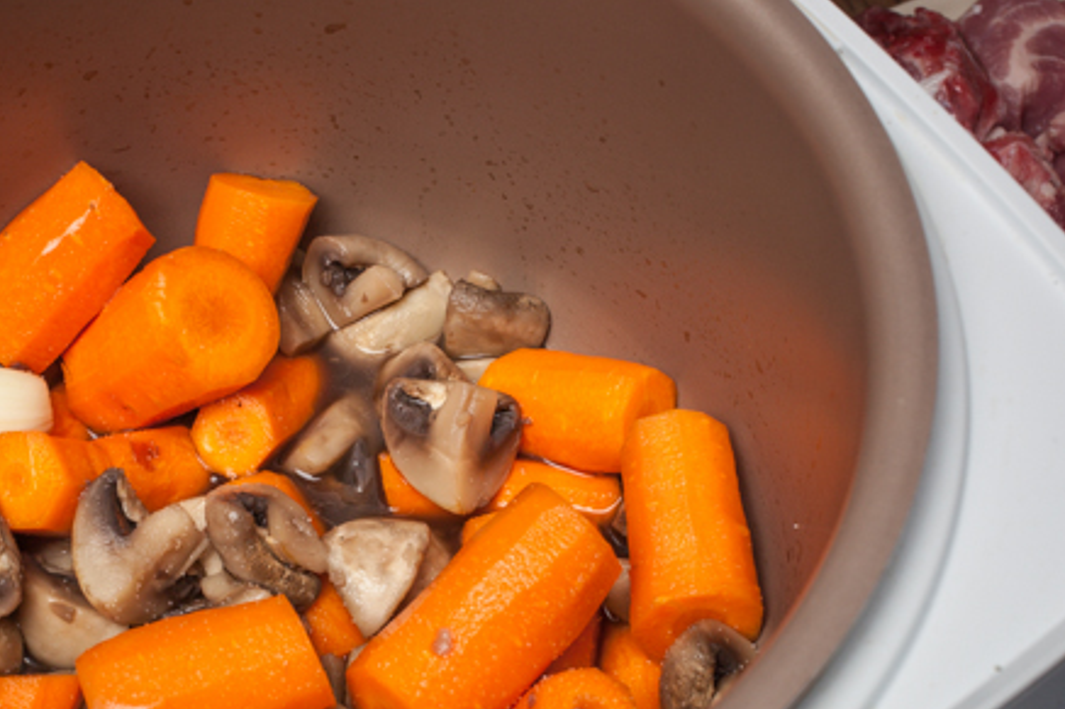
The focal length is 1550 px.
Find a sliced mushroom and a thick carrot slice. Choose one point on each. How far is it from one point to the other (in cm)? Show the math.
Sliced mushroom: pixel (130, 551), depth ≈ 26.1 cm
Thick carrot slice: pixel (483, 627), depth ≈ 24.6 cm
Gap in the image plane ≈ 5.9 cm
Depth gap = 26.1 - 24.6 = 1.5 cm
Straight-line distance = √(gap in the image plane² + depth gap²) = √(5.9² + 1.5²) = 6.1 cm
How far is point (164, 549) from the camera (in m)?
0.26
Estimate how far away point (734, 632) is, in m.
0.24
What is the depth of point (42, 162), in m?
0.29
